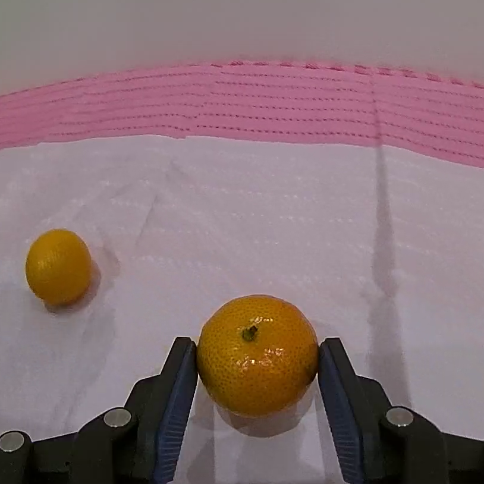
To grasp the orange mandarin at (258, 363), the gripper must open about 3.7 centimetres.
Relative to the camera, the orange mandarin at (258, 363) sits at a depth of 10.0 centimetres.
